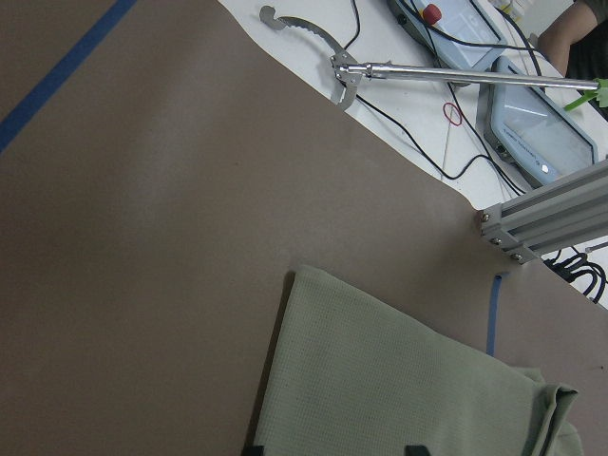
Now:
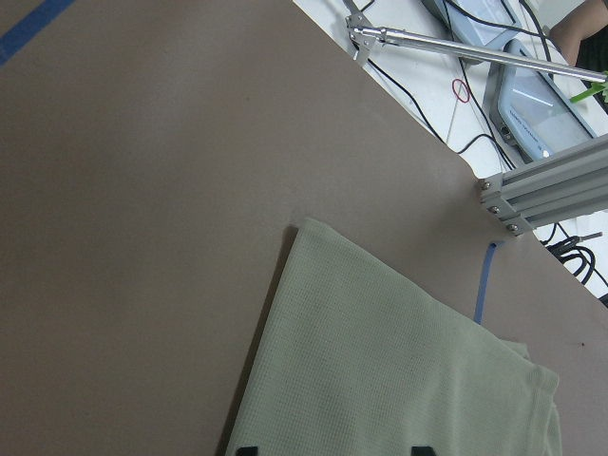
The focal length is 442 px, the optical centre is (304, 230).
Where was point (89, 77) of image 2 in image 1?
[77, 166]
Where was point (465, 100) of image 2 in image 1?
[458, 123]
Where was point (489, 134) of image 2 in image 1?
[485, 154]
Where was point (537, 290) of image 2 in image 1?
[548, 317]
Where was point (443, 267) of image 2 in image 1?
[449, 308]
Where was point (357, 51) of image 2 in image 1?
[345, 89]
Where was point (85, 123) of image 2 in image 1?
[76, 214]
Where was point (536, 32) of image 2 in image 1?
[523, 46]
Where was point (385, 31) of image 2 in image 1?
[370, 67]
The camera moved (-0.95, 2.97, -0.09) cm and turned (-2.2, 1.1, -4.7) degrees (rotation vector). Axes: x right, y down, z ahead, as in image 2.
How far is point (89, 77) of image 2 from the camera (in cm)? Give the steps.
Same point in image 1: (77, 166)
Lens distortion: small
Without the rotation = (77, 166) rotated by (2.2, -1.1, 4.7) degrees = (71, 129)
Disparity in y = 129 - 77 = 52 px
Pixels from centre = 129 - 230 = -101 px
Depth = (focal length * move down - pixels from centre * move ahead) / disparity = (442 * 2.97 - (-101) * (-0.09)) / 52 = (1312.74 - 9.09) / 52 = 1303.65 / 52 = 25.1 cm
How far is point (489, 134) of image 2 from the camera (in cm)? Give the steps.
Same point in image 1: (485, 154)
Lens distortion: small
Without the rotation = (485, 154) rotated by (2.2, -1.1, 4.7) degrees = (483, 152)
Disparity in y = 152 - 134 = 18 px
Pixels from centre = 152 - 230 = -78 px
Depth = (focal length * move down - pixels from centre * move ahead) / disparity = (442 * 2.97 - (-78) * (-0.09)) / 18 = (1312.74 - 7.02) / 18 = 1305.72 / 18 = 72.5 cm
